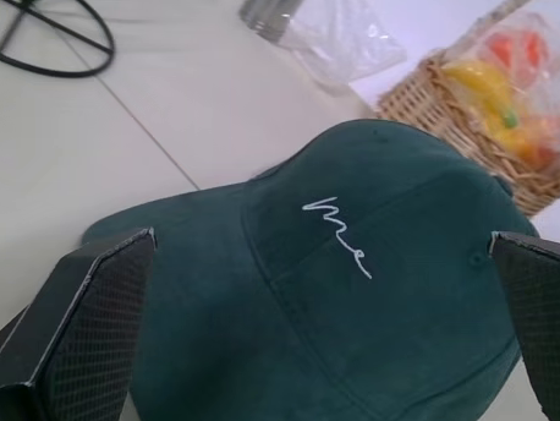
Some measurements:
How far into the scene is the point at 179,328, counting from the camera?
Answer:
~20.2cm.
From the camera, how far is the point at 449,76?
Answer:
~48.6cm.
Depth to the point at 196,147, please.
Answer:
~34.8cm.
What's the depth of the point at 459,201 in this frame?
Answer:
~22.8cm.
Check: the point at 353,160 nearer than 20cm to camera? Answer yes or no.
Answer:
No.
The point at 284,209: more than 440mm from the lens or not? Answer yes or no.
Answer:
No.
